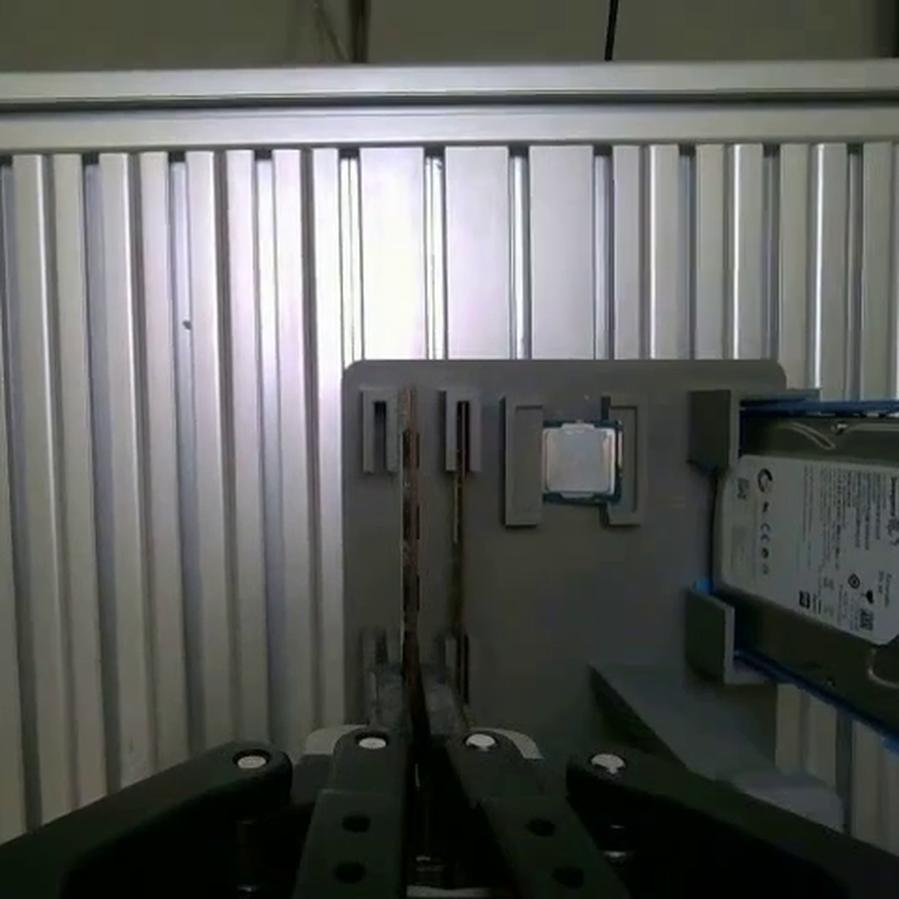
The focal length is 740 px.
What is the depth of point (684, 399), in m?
0.338
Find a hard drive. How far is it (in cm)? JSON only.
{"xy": [836, 501], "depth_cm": 25.5}
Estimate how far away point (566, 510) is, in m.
0.341
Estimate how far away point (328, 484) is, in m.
0.345
